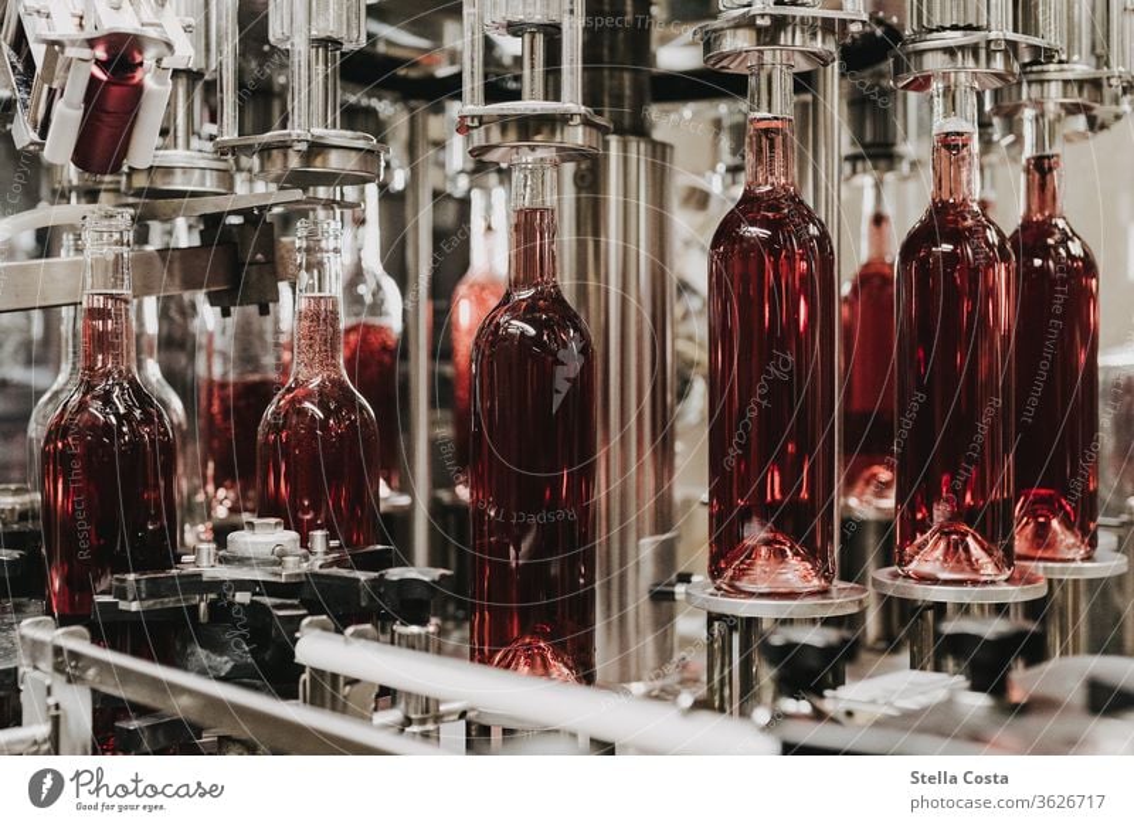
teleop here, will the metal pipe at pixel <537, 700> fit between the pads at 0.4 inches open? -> no
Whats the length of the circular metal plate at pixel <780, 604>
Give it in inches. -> 3.8
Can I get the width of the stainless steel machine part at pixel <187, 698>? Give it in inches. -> 1.0
